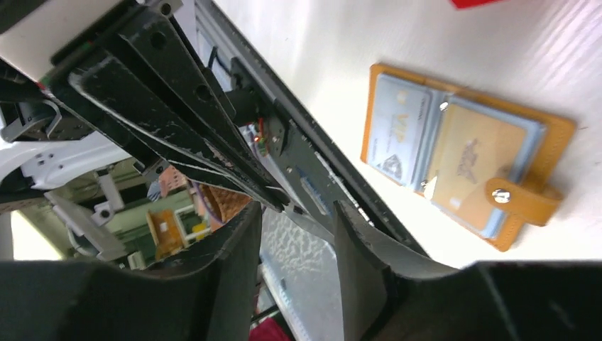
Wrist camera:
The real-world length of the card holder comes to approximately 16 centimeters.
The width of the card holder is 10 centimeters.
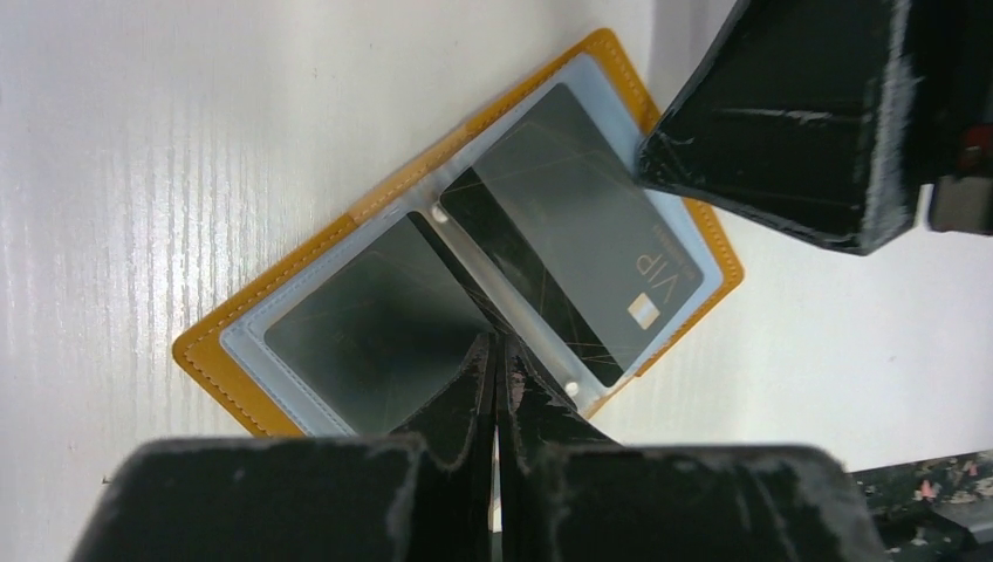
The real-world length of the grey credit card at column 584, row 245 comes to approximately 9 centimeters.
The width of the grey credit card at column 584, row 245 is 5 centimeters.
